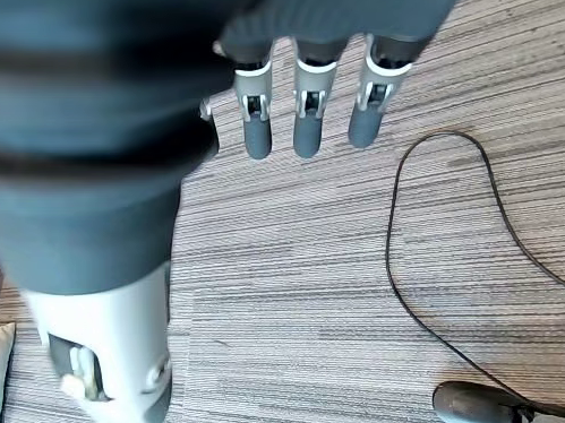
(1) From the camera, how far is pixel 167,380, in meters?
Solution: 0.089 meters.
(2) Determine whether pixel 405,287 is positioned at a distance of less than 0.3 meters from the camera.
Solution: No.
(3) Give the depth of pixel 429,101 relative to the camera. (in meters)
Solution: 0.702 meters.
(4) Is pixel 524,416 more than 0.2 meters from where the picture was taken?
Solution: Yes.
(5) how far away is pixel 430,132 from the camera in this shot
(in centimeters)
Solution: 68.5 centimeters.
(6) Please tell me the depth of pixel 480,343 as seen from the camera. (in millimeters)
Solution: 574 millimeters.
